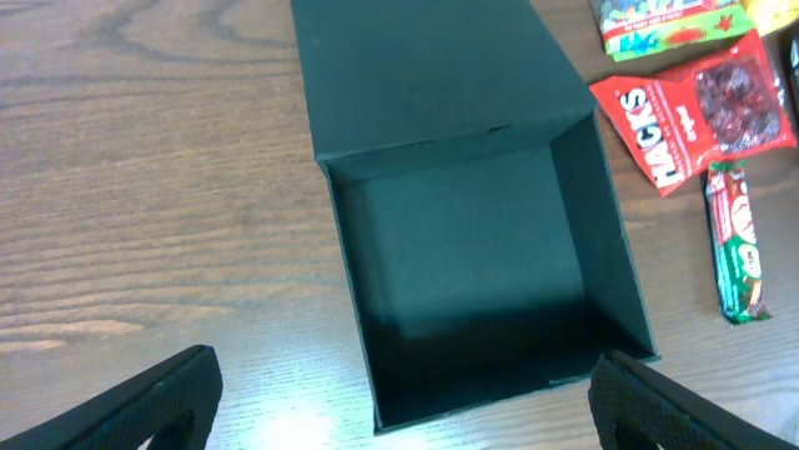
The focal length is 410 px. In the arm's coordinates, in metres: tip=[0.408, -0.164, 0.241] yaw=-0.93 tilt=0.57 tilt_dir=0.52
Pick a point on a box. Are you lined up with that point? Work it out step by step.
Box: at (458, 151)
Where the gripper would land: (376, 298)
Error right in the image: about 0.060 m
Error up in the image: about 0.116 m
Image right, in the arm's axes = (cos(yaw), sin(yaw)) = (cos(-0.93), sin(-0.93)) = (0.598, -0.802)
Image up, in the arm's axes = (-sin(yaw), cos(yaw)) = (0.802, 0.598)
Move = error right * image right + error up * image up = 0.060 * (0.598, -0.802) + 0.116 * (0.802, 0.598) = (0.129, 0.021) m
Target = tip + move = (0.408, -0.164) + (0.129, 0.021) = (0.537, -0.143) m
Length of the move = sqrt(0.129^2 + 0.021^2) = 0.131 m
Lined up (within 0.02 m)? 0.131 >= 0.02, so no
